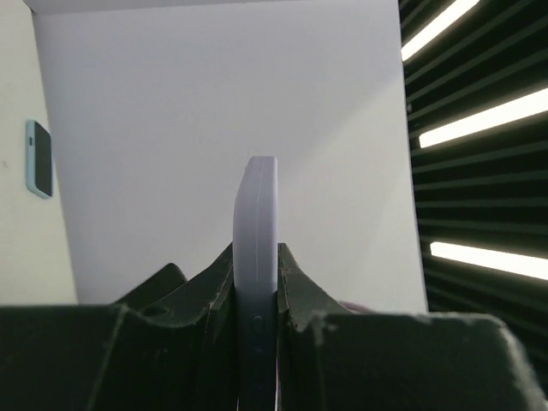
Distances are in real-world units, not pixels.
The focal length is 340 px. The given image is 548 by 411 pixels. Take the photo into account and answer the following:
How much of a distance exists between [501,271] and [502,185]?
575 mm

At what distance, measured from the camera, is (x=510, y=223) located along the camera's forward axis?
6.732 ft

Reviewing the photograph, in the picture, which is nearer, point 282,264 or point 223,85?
point 282,264

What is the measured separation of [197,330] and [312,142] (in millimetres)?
894

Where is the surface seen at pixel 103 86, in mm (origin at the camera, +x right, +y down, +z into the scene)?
(-413, -301, 815)

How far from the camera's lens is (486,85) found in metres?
2.10

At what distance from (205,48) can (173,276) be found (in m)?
0.76

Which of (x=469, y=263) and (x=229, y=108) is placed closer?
(x=229, y=108)

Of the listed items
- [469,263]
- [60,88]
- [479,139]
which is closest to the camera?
[60,88]

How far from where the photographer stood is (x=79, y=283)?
0.79 m

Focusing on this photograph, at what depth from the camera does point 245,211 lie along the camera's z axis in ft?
0.30

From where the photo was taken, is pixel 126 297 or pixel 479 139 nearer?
pixel 126 297

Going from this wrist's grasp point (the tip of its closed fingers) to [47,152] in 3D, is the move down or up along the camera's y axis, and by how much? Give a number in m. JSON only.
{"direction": "up", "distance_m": 0.135}

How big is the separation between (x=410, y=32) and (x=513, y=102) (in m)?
1.21

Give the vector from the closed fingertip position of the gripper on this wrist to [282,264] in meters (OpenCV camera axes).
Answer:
(0.009, 0.001, -0.037)

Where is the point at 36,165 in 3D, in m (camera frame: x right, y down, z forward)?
(-0.458, -0.085, 0.647)

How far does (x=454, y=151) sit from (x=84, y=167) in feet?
8.09

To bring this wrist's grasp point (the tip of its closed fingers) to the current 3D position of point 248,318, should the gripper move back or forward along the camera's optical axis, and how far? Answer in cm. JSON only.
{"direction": "back", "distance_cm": 5.6}

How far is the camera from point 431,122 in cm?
270.1

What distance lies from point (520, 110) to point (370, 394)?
2419 mm

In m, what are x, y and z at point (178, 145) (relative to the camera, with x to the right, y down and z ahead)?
(-0.235, -0.162, 0.846)

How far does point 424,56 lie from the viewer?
8.674 feet

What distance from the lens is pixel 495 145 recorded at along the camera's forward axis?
2.10 meters

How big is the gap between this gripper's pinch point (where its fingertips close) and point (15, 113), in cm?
69.9

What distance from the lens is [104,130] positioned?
81.2 centimetres

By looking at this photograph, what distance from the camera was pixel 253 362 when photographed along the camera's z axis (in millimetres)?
95

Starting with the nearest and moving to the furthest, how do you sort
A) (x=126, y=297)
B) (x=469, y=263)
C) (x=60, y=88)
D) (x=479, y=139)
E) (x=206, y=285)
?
(x=206, y=285), (x=126, y=297), (x=60, y=88), (x=479, y=139), (x=469, y=263)
